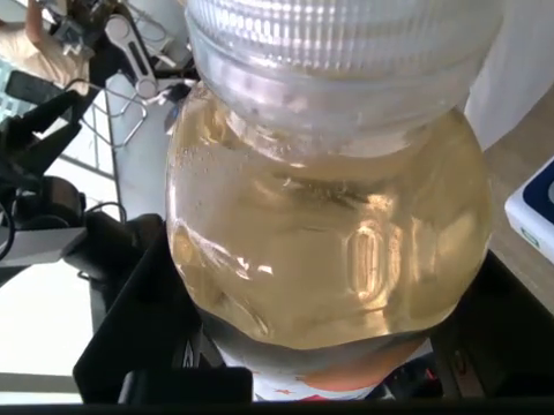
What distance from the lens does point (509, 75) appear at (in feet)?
0.951

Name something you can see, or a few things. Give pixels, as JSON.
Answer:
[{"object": "bottle", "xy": [330, 231]}]

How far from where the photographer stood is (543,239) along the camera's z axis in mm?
271

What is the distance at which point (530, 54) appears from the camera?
30.0cm

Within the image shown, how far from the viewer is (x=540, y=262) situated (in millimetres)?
314

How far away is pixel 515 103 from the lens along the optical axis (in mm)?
310

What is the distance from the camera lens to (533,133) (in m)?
0.361

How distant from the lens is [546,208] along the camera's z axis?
10.85 inches

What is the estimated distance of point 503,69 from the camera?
28.2cm
